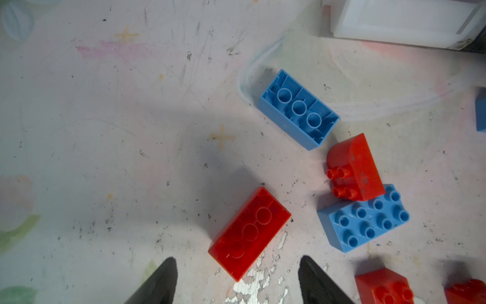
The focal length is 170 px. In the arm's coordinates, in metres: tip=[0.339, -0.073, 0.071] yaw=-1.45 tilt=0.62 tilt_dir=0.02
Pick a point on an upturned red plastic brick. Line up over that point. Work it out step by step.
Upturned red plastic brick: at (250, 233)
Where the gripper would land: (234, 239)
Offset right in the image: about 0.014 m
Offset up in the image: about 0.004 m
Image right, in the arm's axes = (cos(yaw), sin(yaw)) = (cos(-1.45), sin(-1.45)) = (0.121, -0.993)
Image up, in the arm's axes = (-sin(yaw), cos(yaw)) = (0.993, 0.121)
Move = offset right * image right + offset up * image up = 0.014 * (0.121, -0.993) + 0.004 * (0.993, 0.121) = (0.006, -0.013) m
Target = tip + move = (0.339, -0.073) + (0.006, -0.013) = (0.345, -0.086) m
Distance to move = sqrt(0.006^2 + (-0.013)^2) = 0.014 m
Lined up to begin with (within 0.02 m)? 0.014 < 0.02, so yes
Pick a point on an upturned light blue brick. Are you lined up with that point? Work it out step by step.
Upturned light blue brick: at (299, 109)
Where the gripper would land: (234, 239)
Offset right in the image: about 0.059 m
Offset up in the image: about 0.103 m
Image right, in the arm's axes = (cos(yaw), sin(yaw)) = (cos(-1.45), sin(-1.45)) = (0.121, -0.993)
Image up, in the arm's axes = (-sin(yaw), cos(yaw)) = (0.993, 0.121)
Move = offset right * image right + offset up * image up = 0.059 * (0.121, -0.993) + 0.103 * (0.993, 0.121) = (0.109, -0.046) m
Target = tip + move = (0.339, -0.073) + (0.109, -0.046) = (0.448, -0.119) m
Distance to move = sqrt(0.109^2 + (-0.046)^2) = 0.118 m
Lined up (within 0.02 m)? 0.118 >= 0.02, so no
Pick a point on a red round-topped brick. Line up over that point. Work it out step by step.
Red round-topped brick: at (354, 167)
Where the gripper would land: (234, 239)
Offset right in the image: about 0.097 m
Offset up in the image: about 0.052 m
Image right, in the arm's axes = (cos(yaw), sin(yaw)) = (cos(-1.45), sin(-1.45)) = (0.121, -0.993)
Image up, in the arm's axes = (-sin(yaw), cos(yaw)) = (0.993, 0.121)
Move = offset right * image right + offset up * image up = 0.097 * (0.121, -0.993) + 0.052 * (0.993, 0.121) = (0.063, -0.090) m
Target = tip + move = (0.339, -0.073) + (0.063, -0.090) = (0.402, -0.163) m
Distance to move = sqrt(0.063^2 + (-0.090)^2) = 0.110 m
Lined up to begin with (within 0.02 m)? 0.110 >= 0.02, so no
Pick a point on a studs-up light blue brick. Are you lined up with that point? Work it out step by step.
Studs-up light blue brick: at (362, 218)
Where the gripper would land: (234, 239)
Offset right in the image: about 0.106 m
Offset up in the image: about 0.013 m
Image right, in the arm's axes = (cos(yaw), sin(yaw)) = (cos(-1.45), sin(-1.45)) = (0.121, -0.993)
Image up, in the arm's axes = (-sin(yaw), cos(yaw)) = (0.993, 0.121)
Move = offset right * image right + offset up * image up = 0.106 * (0.121, -0.993) + 0.013 * (0.993, 0.121) = (0.026, -0.104) m
Target = tip + move = (0.339, -0.073) + (0.026, -0.104) = (0.365, -0.177) m
Distance to move = sqrt(0.026^2 + (-0.104)^2) = 0.107 m
Lined up (within 0.02 m)? 0.107 >= 0.02, so no
